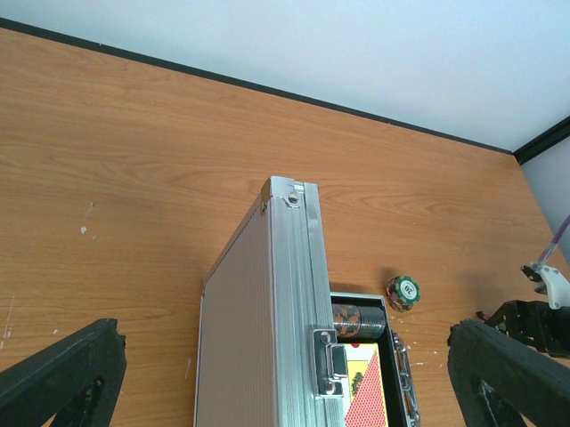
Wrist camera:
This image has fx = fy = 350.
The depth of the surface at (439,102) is 701mm.
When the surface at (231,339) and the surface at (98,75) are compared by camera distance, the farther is the surface at (98,75).
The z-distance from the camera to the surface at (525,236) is 702mm.
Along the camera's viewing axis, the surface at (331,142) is 604mm out.
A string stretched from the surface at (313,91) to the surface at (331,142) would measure 114mm.
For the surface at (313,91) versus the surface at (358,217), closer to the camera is the surface at (358,217).
